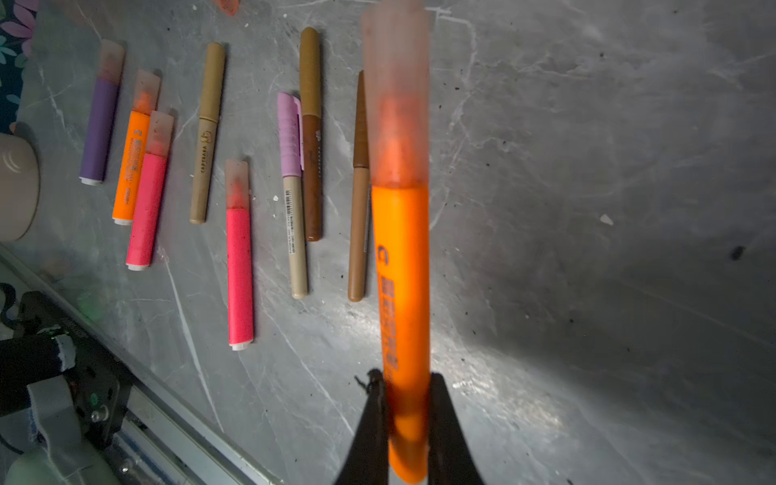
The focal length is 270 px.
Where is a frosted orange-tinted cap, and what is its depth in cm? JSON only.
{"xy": [146, 85], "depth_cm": 25.4}
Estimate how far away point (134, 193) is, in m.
0.25
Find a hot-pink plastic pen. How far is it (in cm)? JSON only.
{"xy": [238, 207], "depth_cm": 20.5}
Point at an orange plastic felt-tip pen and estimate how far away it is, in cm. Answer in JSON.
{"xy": [400, 145], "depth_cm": 6.4}
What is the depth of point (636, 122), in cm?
13.4
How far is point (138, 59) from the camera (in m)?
0.27
